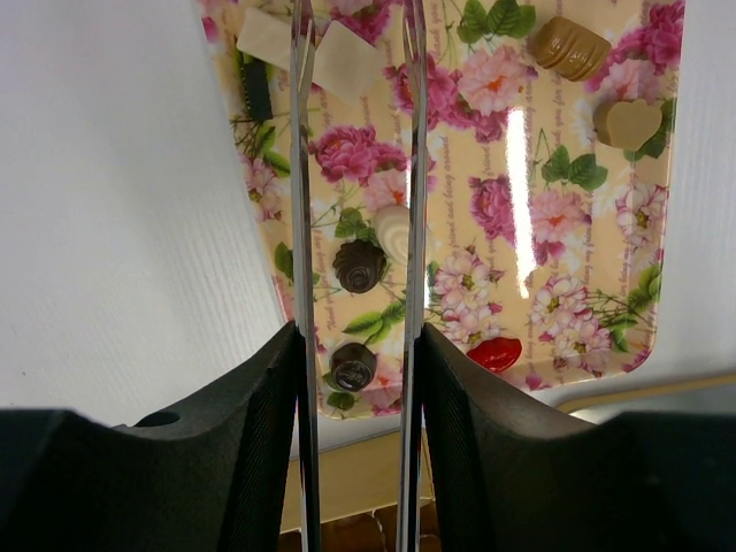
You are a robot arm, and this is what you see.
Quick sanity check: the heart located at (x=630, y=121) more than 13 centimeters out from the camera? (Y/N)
Y
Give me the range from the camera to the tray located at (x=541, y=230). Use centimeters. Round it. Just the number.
25
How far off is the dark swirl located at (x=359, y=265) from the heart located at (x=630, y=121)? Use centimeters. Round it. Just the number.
15
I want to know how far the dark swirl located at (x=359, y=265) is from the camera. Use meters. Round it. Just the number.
0.24
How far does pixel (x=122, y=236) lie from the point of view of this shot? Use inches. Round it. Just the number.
10
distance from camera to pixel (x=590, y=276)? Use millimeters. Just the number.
264
